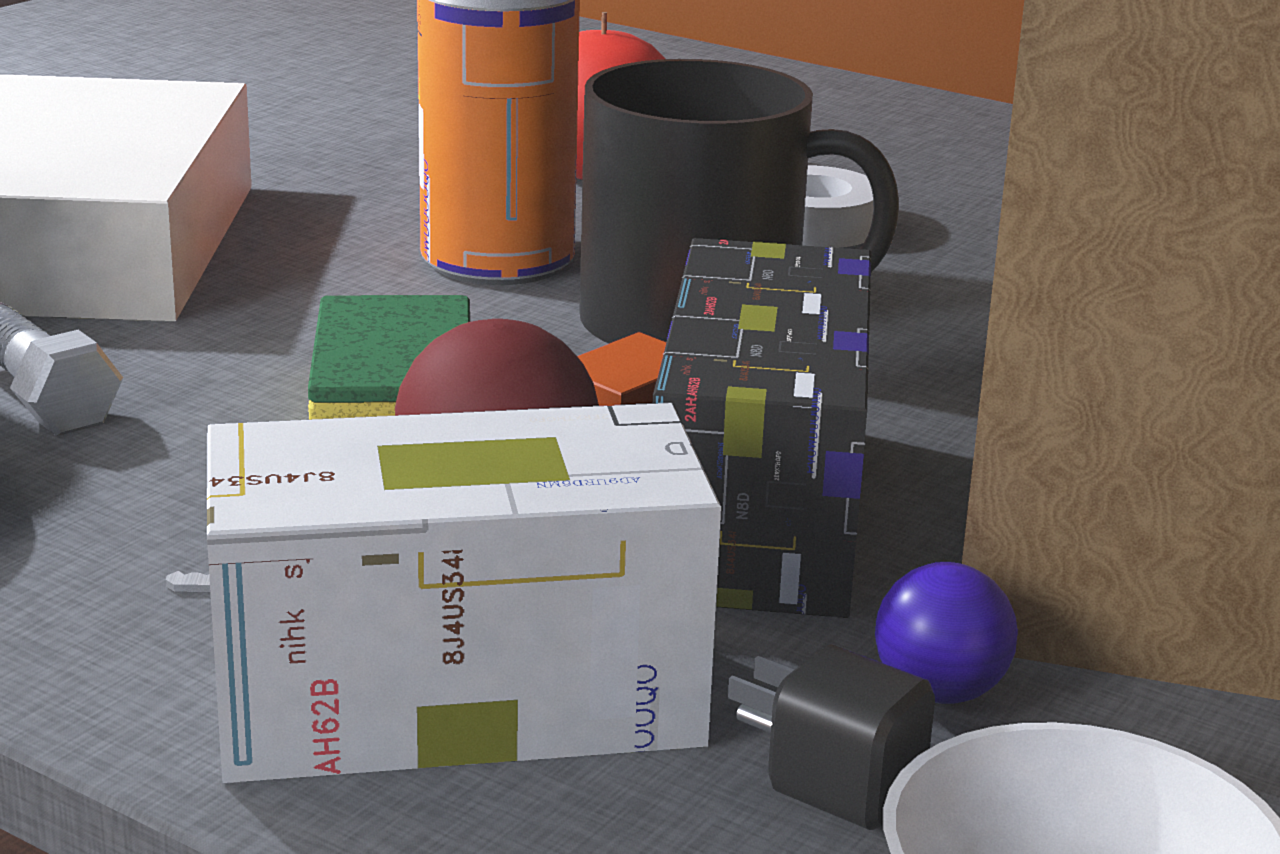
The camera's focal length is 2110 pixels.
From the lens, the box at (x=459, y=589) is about 54.0 centimetres away.
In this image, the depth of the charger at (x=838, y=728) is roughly 53.1 centimetres.
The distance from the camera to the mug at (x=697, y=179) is 78.5 centimetres.
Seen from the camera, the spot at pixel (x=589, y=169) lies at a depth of 81.3 centimetres.
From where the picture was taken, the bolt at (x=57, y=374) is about 72.7 centimetres away.
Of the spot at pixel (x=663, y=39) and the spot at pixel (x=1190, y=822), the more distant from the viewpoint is the spot at pixel (x=663, y=39).
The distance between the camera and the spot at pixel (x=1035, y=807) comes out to 54.0 centimetres.
